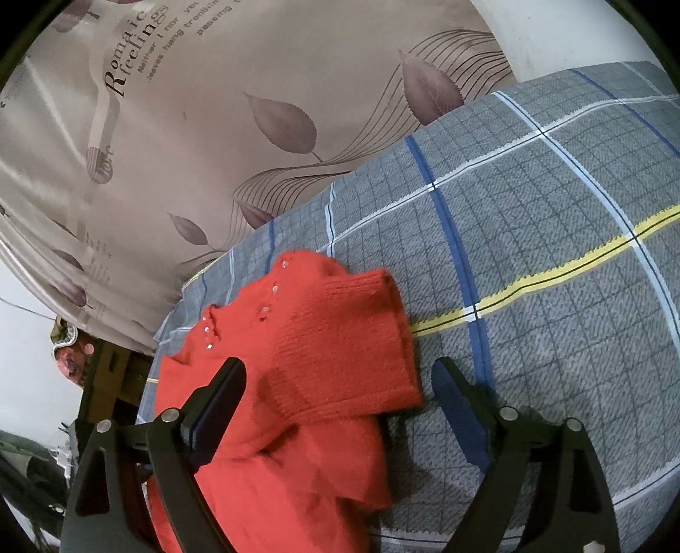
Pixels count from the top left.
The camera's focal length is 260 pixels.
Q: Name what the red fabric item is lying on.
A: A grey checked cloth
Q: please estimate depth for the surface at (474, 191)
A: around 0.149 m
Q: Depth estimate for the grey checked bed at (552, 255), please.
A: around 0.097 m
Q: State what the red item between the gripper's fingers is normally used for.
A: It looks like a piece of clothing, which is normally worn on the body.
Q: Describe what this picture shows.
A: A black two-fingered gripper is held over a crumpled red garment on a grey checked cloth with blue, white and yellow stripes, with a pale leaf-patterned curtain-like fabric behind it.
